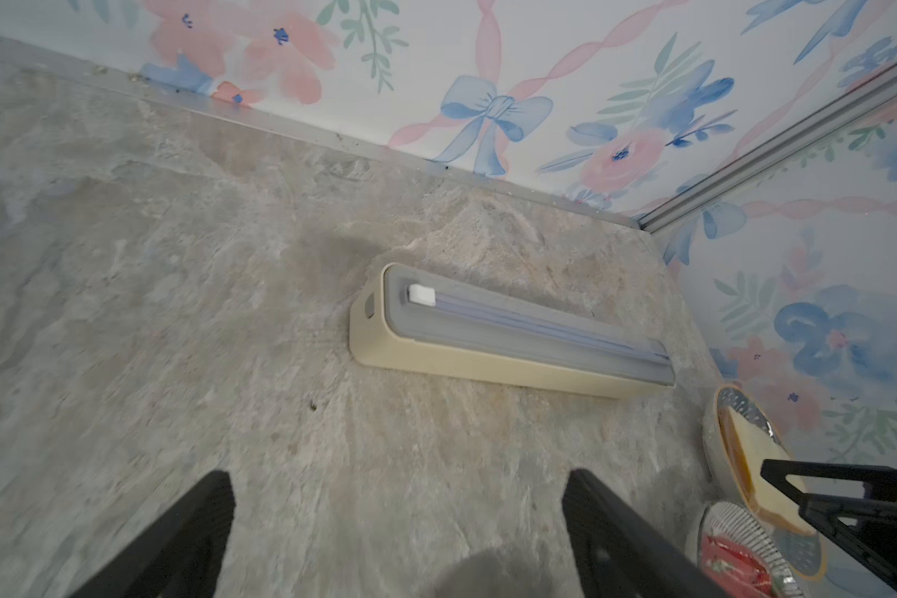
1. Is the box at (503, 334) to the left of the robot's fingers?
No
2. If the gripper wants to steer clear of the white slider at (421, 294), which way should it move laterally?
Left
